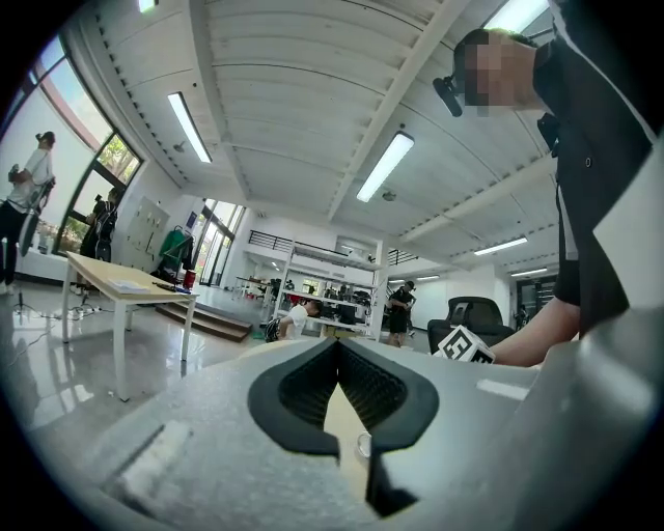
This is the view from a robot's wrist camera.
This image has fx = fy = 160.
(1) Estimate the distance from the camera to the point at (464, 241). No need to be exact.
Solution: 3.1 m
(2) Which one is closer to the lens, the point at (397, 176) or the point at (338, 117), in this image?
Solution: The point at (338, 117)
(3) How far does the point at (367, 163) lie from the point of view of this shot? No need to be exact.
Solution: 1.9 m
